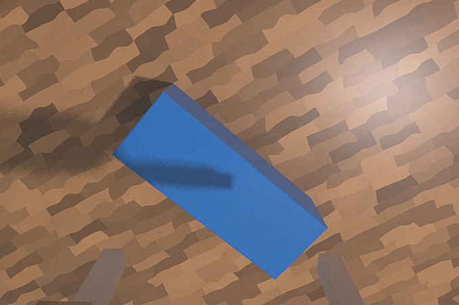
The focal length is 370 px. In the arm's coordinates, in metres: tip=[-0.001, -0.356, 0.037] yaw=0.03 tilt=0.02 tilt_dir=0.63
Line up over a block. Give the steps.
Block: at (221, 182)
Going straight down, the gripper lands at: (222, 189)
Gap right in the picture ≈ 0.000 m
Gap up in the picture ≈ 0.006 m
Picture right, in the arm's axes = (cos(yaw), sin(yaw)) = (cos(0.03), sin(0.03)) = (1.000, 0.030)
Picture up, in the arm's axes = (-sin(yaw), cos(yaw)) = (-0.030, 1.000)
Move = gap right · picture right + gap up · picture up = 0.000 · (1.000, 0.030) + 0.006 · (-0.030, 1.000) = (0.000, 0.006) m
Target = tip + move = (-0.001, -0.356) + (0.000, 0.006) = (-0.001, -0.350) m
Length of the move = √(0.000² + 0.006²) = 0.006 m
Lined up to begin with (within 0.02 m)? 0.006 < 0.02, so yes
